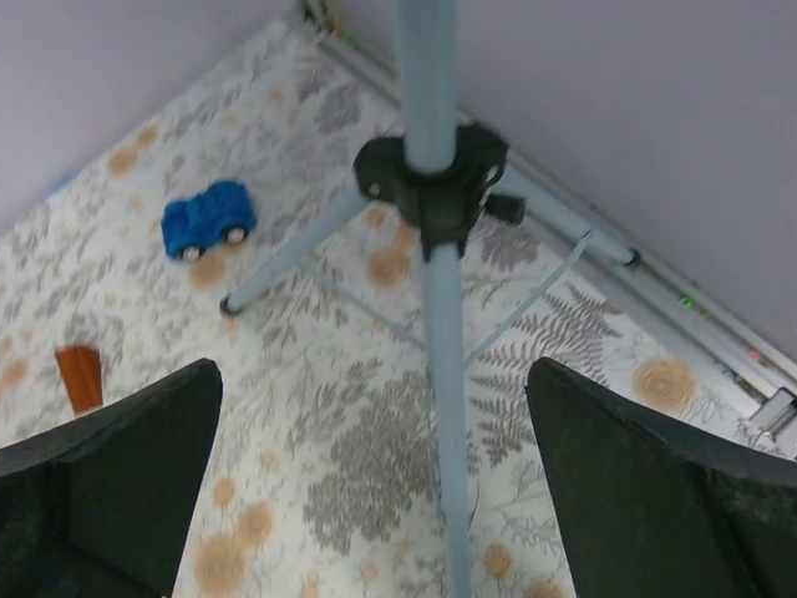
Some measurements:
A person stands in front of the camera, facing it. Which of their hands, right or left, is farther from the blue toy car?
Left
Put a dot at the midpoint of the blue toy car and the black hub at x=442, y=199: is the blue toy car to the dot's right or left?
Left
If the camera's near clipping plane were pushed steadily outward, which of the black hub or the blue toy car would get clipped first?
The black hub
